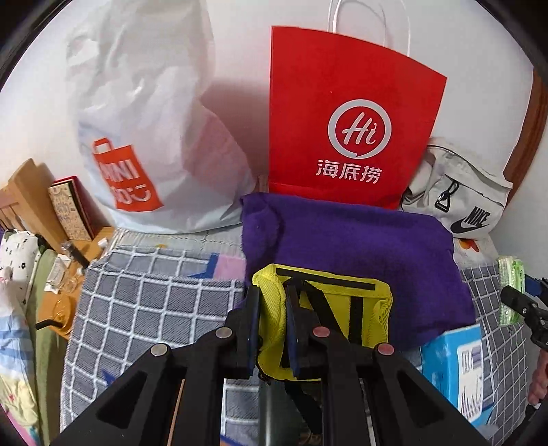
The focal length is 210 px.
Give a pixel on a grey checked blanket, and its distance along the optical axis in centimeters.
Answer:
(137, 315), 21.7 centimeters

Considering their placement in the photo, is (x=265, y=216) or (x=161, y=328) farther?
(x=265, y=216)

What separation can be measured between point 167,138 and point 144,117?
31 mm

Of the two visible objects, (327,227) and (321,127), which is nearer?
(321,127)

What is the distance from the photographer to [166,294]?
240mm

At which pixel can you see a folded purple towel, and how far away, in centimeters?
(346,247), 29.3 centimeters

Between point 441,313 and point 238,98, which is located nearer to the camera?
point 441,313

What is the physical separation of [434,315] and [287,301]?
27.6cm

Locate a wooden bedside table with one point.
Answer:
[68,274]

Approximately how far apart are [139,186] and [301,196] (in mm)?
223

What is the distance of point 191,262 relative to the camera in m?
0.269

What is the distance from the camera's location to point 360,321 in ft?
0.403

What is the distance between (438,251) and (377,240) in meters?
0.122

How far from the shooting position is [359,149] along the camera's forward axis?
23.8cm

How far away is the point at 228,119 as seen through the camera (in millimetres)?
309

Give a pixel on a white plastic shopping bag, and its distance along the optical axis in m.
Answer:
(144, 120), 0.138 m

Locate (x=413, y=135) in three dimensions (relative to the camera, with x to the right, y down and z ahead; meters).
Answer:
(0.190, -0.138, 0.208)

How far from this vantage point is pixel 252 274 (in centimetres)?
22.6

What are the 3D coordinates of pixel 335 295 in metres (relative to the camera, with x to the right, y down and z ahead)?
(0.042, 0.037, 0.129)

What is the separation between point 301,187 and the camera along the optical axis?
30.1 centimetres

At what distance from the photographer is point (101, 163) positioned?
0.167 meters

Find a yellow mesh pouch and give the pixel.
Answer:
[328,308]
